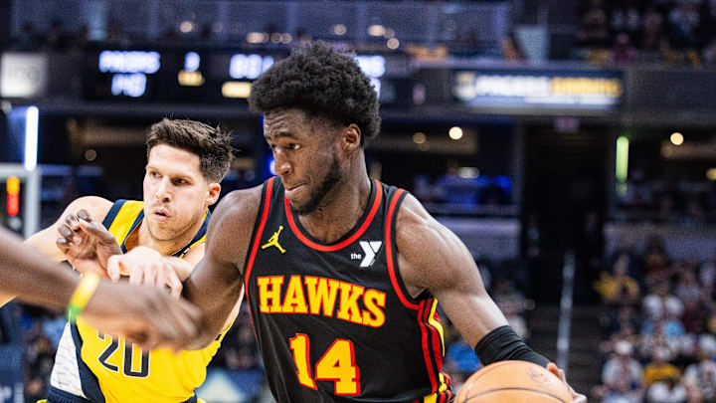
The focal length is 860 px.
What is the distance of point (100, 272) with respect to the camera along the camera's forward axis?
3.23 metres

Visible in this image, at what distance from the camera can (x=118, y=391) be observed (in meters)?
3.83

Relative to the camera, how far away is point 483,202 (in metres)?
15.4

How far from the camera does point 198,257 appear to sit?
380 cm

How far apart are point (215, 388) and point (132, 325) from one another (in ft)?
29.4

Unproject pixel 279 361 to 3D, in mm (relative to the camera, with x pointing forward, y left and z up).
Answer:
(3316, 300, -614)

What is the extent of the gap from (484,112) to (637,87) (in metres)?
2.43

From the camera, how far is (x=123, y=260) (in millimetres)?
3037

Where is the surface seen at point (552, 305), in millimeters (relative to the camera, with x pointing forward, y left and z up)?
(14523, -3267, -1755)

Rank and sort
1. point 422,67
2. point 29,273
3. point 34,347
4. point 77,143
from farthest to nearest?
point 77,143 > point 422,67 > point 34,347 > point 29,273

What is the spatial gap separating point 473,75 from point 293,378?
10668 mm

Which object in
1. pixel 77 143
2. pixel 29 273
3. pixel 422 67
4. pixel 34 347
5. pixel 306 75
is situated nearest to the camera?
pixel 29 273

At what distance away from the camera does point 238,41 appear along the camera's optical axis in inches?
567

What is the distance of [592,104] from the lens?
13438mm

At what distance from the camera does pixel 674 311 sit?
11859 millimetres

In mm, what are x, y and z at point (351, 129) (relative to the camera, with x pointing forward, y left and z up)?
(3223, 24, 267)

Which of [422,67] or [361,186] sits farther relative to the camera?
[422,67]

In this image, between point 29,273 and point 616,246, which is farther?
point 616,246

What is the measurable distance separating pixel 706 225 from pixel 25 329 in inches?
432

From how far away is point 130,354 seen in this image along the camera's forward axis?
149 inches

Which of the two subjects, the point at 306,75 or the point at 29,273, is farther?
the point at 306,75

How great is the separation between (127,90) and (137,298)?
1062 cm

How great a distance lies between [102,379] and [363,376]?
51.4 inches
